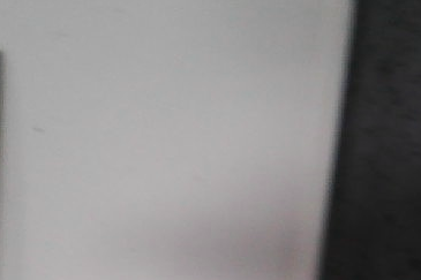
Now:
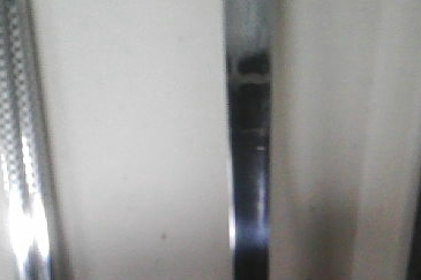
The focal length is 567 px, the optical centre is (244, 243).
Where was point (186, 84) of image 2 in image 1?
[206, 91]
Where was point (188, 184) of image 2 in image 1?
[206, 146]
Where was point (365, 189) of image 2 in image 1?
[304, 145]
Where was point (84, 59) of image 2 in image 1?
[153, 79]
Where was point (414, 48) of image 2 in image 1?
[324, 68]
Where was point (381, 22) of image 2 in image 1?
[307, 56]
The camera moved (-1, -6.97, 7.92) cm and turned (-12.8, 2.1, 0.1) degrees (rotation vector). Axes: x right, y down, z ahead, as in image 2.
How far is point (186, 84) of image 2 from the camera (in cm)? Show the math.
Match in image 1: (206, 91)
Lens distortion: small
Without the rotation = (206, 91) rotated by (12.8, -2.1, -0.1) degrees = (180, -57)
Shift in y = -57 - 84 = -141 px
Pixels from centre = -57 - 243 = -300 px
Depth = (focal length × move down - pixels from centre × move ahead) / shift = (567 × (-6.97) - (-300) × 7.92) / (-141) = (-3951.99 - (-2376)) / (-141) = -1575.99 / (-141) = 11.2 cm
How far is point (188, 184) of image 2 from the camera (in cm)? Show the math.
Match in image 1: (206, 146)
Lens distortion: small
Without the rotation = (206, 146) rotated by (12.8, -2.1, -0.1) degrees = (181, 8)
Shift in y = 8 - 184 = -176 px
Pixels from centre = 8 - 243 = -235 px
Depth = (focal length × move down - pixels from centre × move ahead) / shift = (567 × (-6.97) - (-235) × 7.92) / (-176) = (-3951.99 - (-1861.2)) / (-176) = -2090.79 / (-176) = 11.9 cm
